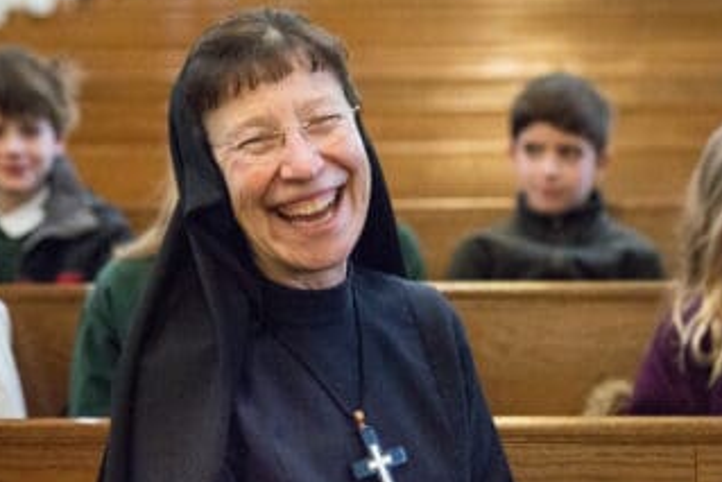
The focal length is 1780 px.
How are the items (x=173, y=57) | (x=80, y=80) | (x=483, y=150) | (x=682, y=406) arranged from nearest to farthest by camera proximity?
(x=682, y=406) → (x=483, y=150) → (x=80, y=80) → (x=173, y=57)

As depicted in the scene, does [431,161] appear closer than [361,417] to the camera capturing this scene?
No

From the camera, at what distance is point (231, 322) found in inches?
82.5

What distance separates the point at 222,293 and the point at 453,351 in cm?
31

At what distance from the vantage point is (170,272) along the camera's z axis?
7.03 ft

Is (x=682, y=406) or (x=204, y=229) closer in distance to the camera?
(x=204, y=229)

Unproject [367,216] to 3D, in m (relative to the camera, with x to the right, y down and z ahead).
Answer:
(0.01, -0.03, 2.29)

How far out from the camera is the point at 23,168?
4128 mm

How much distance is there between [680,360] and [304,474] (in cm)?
124

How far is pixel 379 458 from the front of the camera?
2.10 m

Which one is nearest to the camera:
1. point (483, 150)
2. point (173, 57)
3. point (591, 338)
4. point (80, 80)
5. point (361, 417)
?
point (361, 417)

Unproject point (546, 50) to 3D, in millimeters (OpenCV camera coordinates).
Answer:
(805, -825, 7697)

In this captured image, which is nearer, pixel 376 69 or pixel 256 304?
pixel 256 304

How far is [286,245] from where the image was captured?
2.11m

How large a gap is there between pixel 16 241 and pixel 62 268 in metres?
0.13

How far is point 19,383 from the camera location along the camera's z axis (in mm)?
3528

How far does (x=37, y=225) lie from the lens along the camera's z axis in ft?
13.8

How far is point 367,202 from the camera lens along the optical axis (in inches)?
87.1

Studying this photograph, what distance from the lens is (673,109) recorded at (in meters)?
5.96

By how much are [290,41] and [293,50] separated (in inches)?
0.5

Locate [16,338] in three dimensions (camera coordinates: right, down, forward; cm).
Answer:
(-73, 21, 381)

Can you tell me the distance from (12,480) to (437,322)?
85 centimetres

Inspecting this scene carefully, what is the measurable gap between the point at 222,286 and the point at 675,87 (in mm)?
4674
